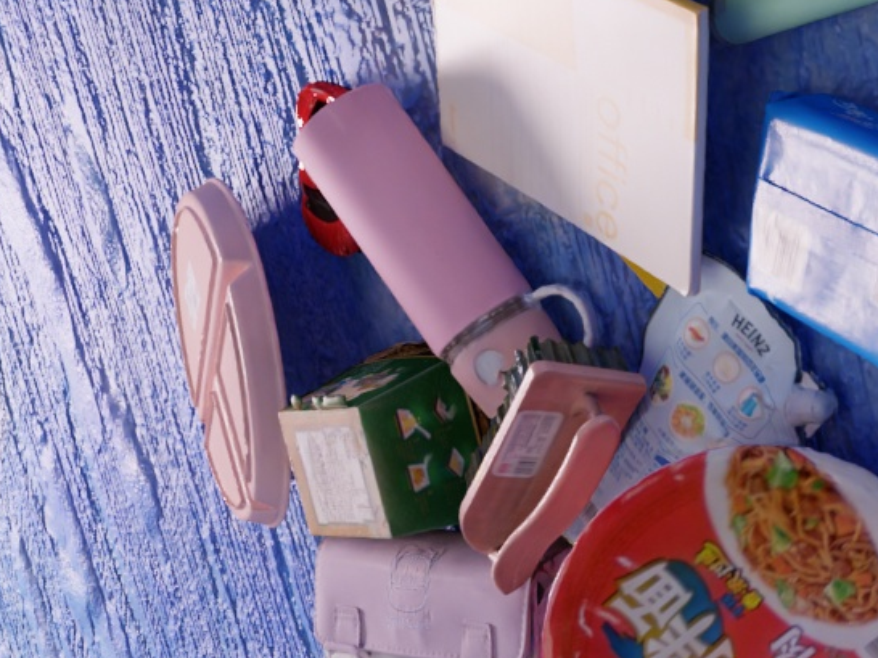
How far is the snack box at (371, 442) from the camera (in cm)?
87.1
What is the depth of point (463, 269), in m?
0.780
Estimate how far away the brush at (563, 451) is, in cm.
77.0
